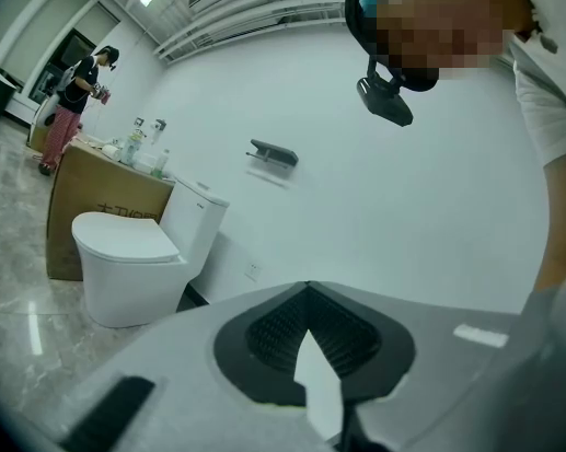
[request] Between the surface at (326, 271) and the surface at (224, 158), which is further from where the shot was taken?
[reply] the surface at (224, 158)
[request] Taking 550 millimetres as the threshold, is the surface at (218, 89) beyond it from the camera? (Y/N)
[reply] Y
[request] What's the distance to the surface at (316, 233) from the camera position in millimetres?
[reply] 773 millimetres
